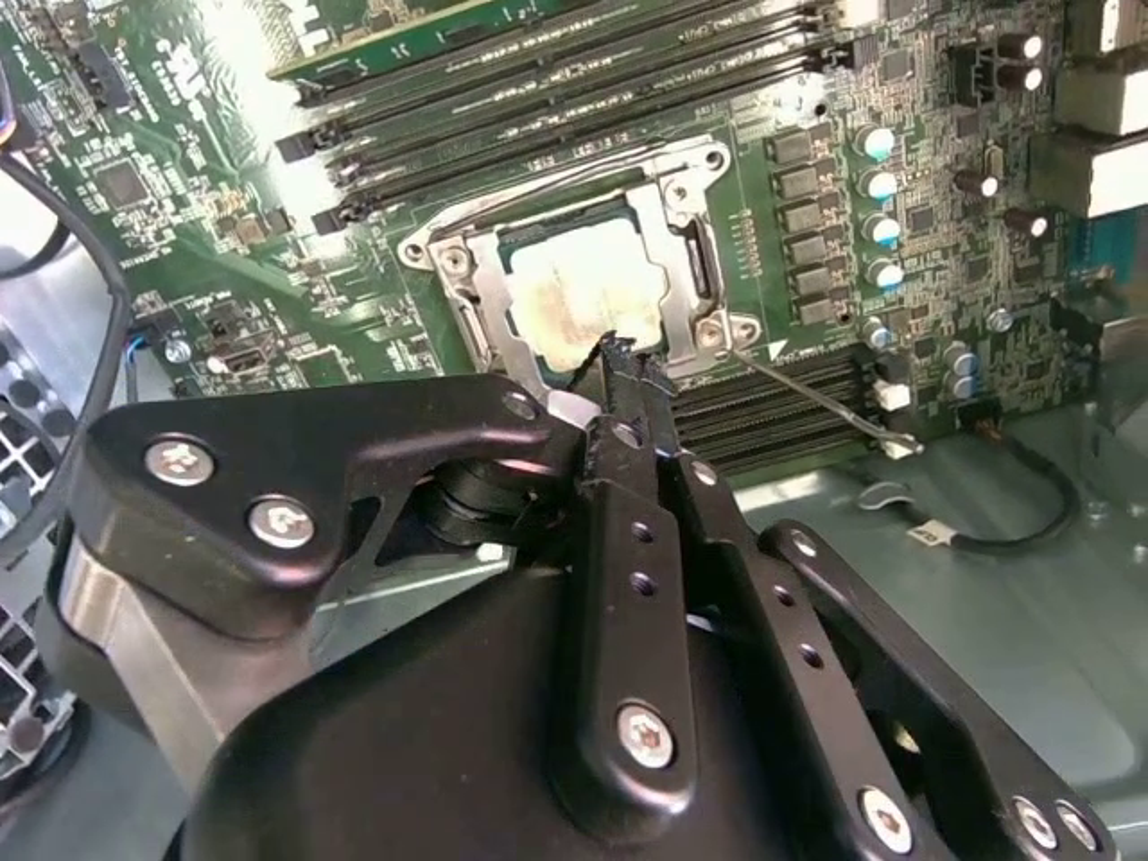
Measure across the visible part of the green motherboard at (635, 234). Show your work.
Real span ≈ 29.7 cm
Opposite edges: (103, 234), (1069, 234)
Span in the image = 1069 - 103 = 966 px
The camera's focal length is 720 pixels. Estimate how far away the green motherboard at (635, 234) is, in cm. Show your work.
Depth = focal length · real span / span in the image = 720 · 29.7 / 966 = 22.1 cm
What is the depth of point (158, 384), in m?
0.254
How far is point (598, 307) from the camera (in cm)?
22.0
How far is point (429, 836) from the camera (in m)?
0.053
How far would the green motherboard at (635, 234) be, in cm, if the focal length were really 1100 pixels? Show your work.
Depth = focal length · real span / span in the image = 1100 · 29.7 / 966 = 33.8 cm
